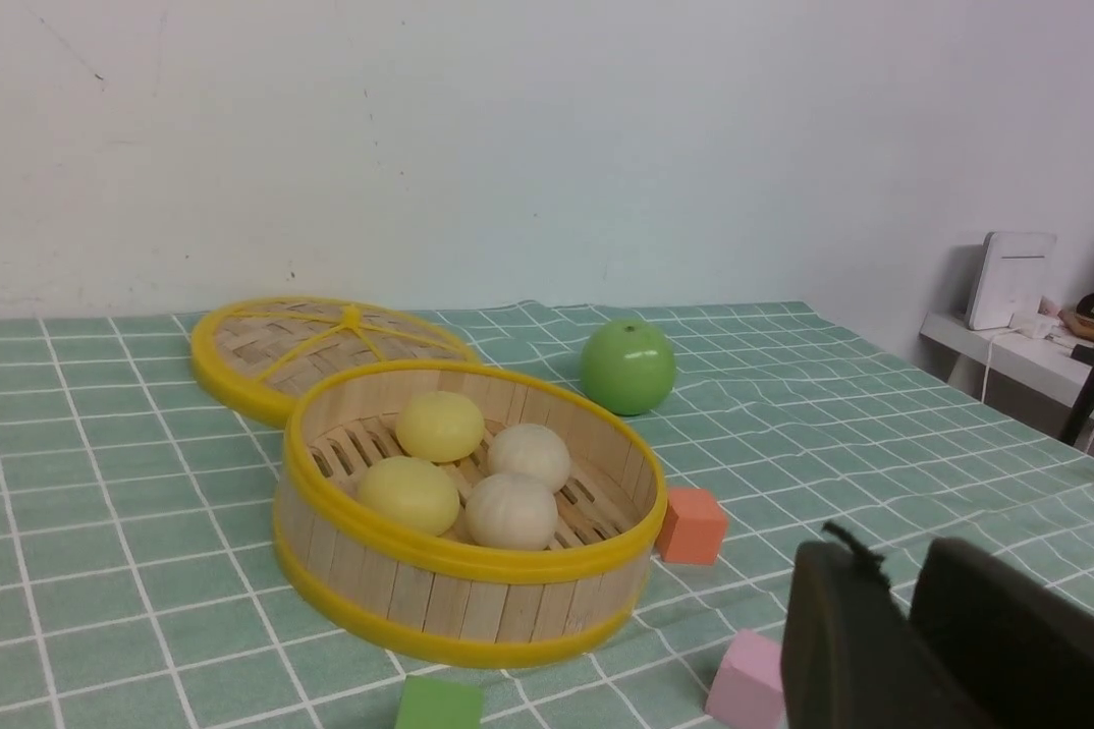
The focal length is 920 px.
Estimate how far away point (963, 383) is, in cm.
127.7
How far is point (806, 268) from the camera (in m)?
1.143
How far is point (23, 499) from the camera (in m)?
0.491
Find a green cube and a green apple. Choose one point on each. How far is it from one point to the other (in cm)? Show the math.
Green cube: pixel (441, 704), depth ≈ 38.0 cm
Green apple: pixel (627, 357), depth ≈ 72.4 cm
Difference across the image ≈ 18.8 cm
Depth difference = 72.4 − 38.0 = 34.4 cm
Distance = √(difference across the image² + depth difference²) = √(18.8² + 34.4²) = 39.2 cm
